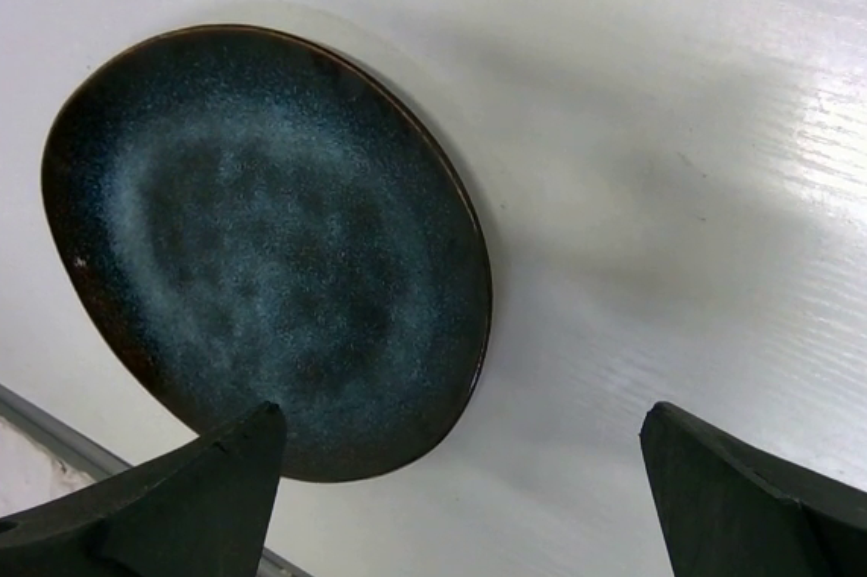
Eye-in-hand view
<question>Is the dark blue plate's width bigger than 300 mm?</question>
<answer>no</answer>
